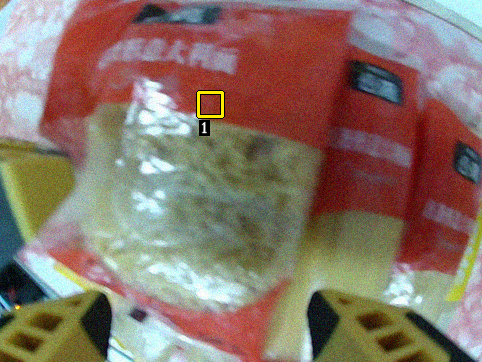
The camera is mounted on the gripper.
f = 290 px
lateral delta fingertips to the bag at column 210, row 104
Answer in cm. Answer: 0.2 centimetres to the left
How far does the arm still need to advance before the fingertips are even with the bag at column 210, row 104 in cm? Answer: 7.5 centimetres
